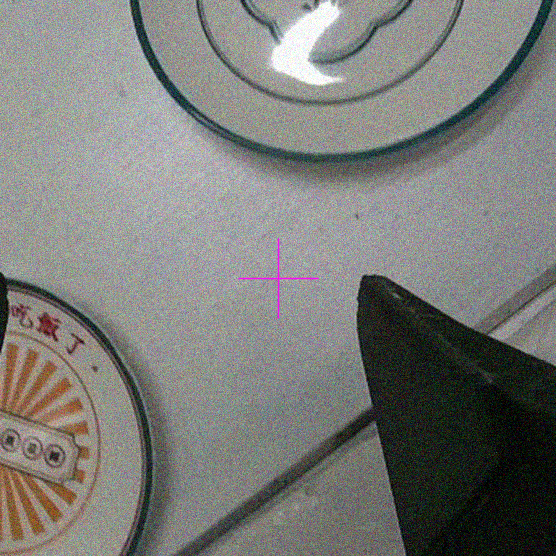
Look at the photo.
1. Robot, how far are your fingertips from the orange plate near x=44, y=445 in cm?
approximately 21.6 cm
